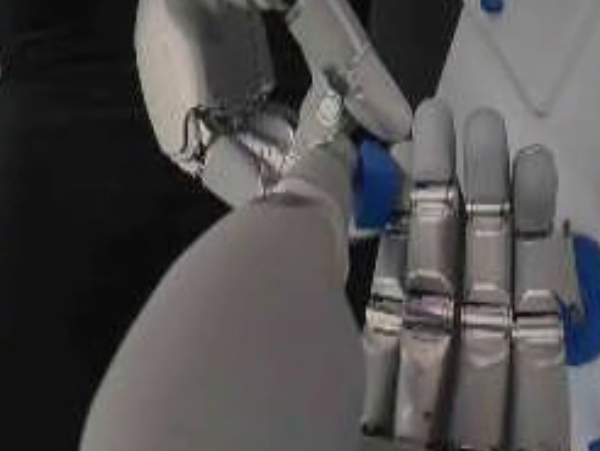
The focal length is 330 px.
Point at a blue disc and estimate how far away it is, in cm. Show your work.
Position in the image: (586, 340)
Edges: (585, 361), (599, 245)
Size in the image = sqrt((599 - 585)**2 + (361 - 245)**2) = 117 px
Physical size ~ 4.9 cm
Distance = focal length * physical size / size in the image = 330 * 4.9 / 117 = 13.8 cm
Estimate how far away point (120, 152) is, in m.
0.935
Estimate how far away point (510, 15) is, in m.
0.183
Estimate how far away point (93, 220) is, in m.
0.801
